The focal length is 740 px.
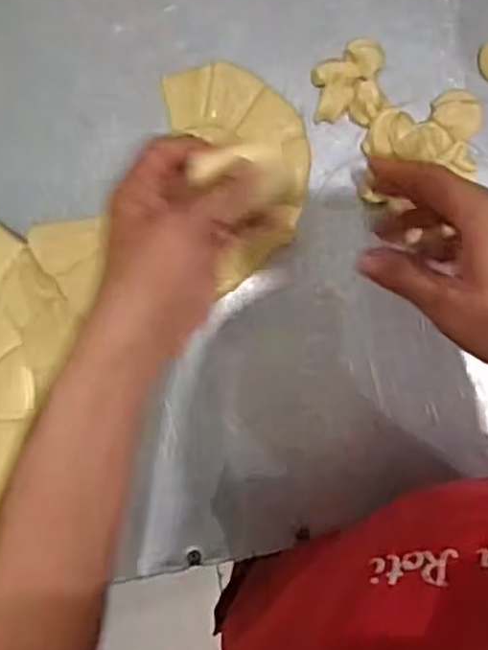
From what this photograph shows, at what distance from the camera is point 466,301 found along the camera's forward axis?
0.38m

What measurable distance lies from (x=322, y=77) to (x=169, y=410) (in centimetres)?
28.2

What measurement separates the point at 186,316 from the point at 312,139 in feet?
0.71

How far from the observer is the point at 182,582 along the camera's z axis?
733 millimetres

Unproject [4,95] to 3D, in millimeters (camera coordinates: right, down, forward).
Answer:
(-192, -188, 615)

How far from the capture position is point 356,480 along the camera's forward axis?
1.894ft

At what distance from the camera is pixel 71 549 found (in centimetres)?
41.4

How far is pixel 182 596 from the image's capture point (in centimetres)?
72.9

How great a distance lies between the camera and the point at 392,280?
406 mm

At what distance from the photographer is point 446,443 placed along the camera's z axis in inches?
21.95

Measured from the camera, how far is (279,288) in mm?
577

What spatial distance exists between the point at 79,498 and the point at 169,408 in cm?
18.3

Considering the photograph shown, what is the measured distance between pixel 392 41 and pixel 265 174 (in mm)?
199

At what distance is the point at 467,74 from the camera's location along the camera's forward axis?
1.806 ft

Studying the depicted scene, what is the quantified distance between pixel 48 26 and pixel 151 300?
0.32m

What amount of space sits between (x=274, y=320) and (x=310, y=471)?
4.63 inches

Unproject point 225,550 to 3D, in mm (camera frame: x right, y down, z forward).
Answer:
(-10, 167, 594)

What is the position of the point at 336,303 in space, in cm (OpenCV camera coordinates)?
(7.3, -1.8, 57.1)
